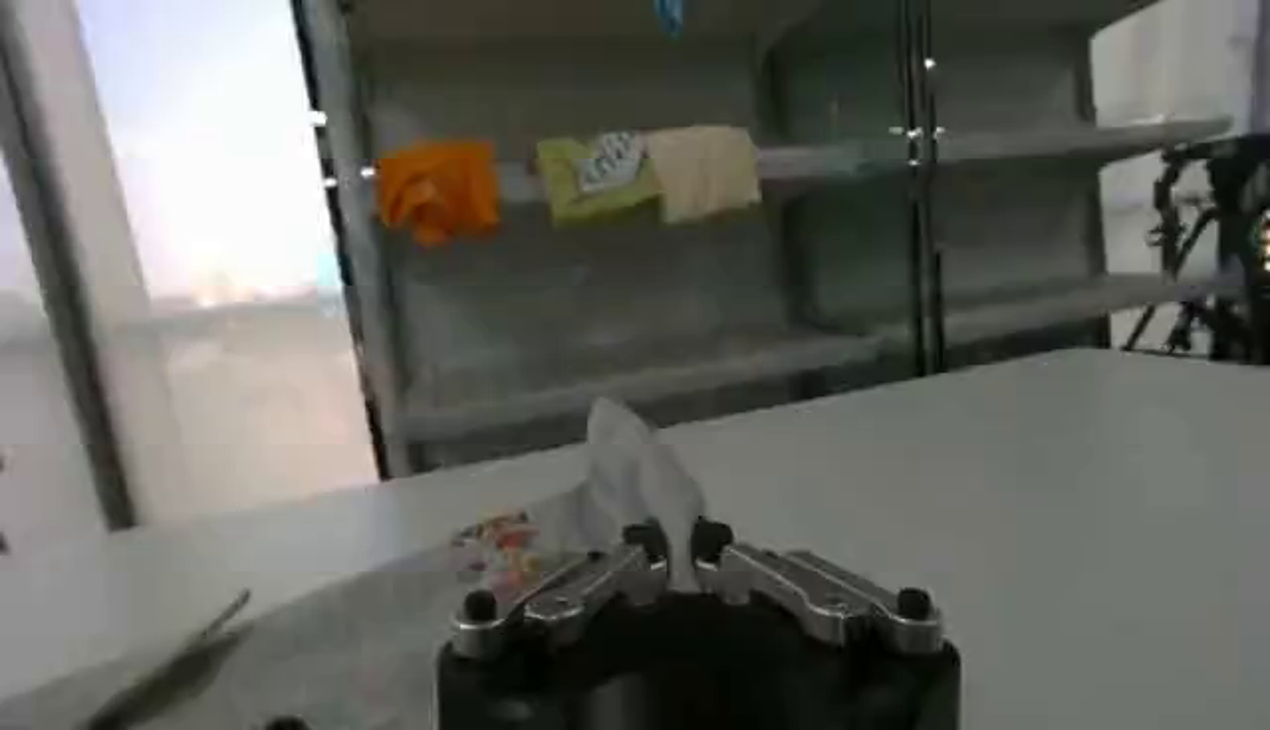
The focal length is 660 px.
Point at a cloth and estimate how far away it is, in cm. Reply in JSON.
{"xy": [439, 179], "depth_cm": 100.2}
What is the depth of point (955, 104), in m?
1.759
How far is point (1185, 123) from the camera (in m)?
1.425
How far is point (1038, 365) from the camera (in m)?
0.682
